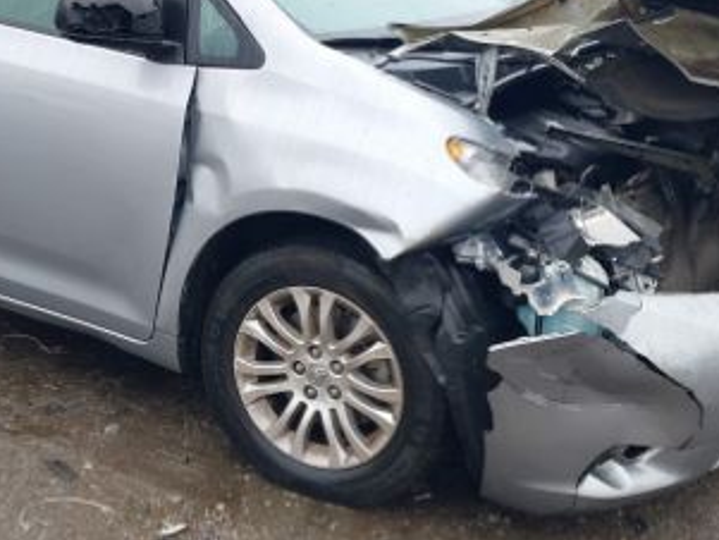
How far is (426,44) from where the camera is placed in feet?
11.9

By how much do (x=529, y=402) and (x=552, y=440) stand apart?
0.11 m

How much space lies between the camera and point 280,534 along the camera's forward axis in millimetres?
3477

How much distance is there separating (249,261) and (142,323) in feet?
1.43

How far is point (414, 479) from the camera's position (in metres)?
3.44

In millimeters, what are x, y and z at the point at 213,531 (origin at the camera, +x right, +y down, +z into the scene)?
(-391, 696, 3462)

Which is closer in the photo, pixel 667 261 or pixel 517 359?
pixel 517 359

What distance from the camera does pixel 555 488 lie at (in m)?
3.31

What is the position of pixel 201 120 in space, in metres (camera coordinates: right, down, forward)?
(-0.43, -0.41, 3.50)

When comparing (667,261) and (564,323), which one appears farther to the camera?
(667,261)

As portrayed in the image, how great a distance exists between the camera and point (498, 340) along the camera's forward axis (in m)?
3.35

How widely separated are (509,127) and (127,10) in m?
1.12

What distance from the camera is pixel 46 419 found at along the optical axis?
3.97m

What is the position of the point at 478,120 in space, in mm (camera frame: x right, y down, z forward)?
(310, -392, 3389)

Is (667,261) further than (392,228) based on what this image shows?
Yes

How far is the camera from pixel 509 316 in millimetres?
3385

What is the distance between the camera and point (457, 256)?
330cm

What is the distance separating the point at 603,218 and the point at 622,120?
0.31 metres

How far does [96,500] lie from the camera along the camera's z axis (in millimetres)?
3554

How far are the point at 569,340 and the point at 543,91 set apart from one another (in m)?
0.97

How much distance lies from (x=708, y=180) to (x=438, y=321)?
104cm
